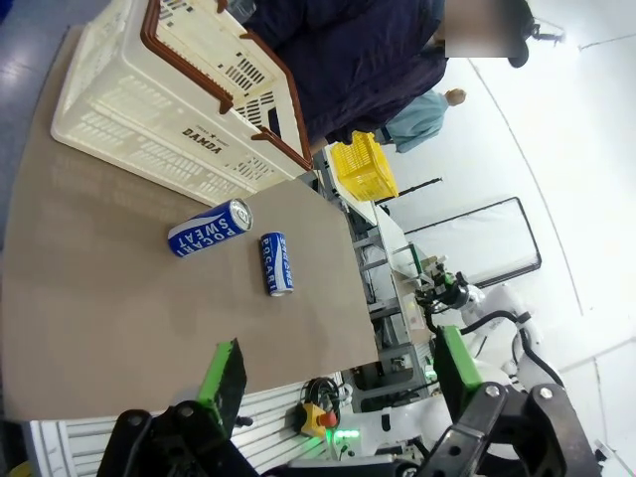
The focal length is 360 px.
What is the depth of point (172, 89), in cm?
36.3
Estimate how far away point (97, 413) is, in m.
0.326
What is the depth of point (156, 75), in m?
0.336
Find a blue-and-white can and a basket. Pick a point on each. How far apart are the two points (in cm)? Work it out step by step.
Blue-and-white can: at (279, 282), depth ~ 73.6 cm
Basket: at (162, 74), depth ~ 33.7 cm
Gap across the image ~ 28.0 cm
Depth gap = 73.6 - 33.7 = 39.9 cm
Total distance = sqrt(gap across the image**2 + depth gap**2) = sqrt(28.0**2 + 39.9**2) = 48.7 cm
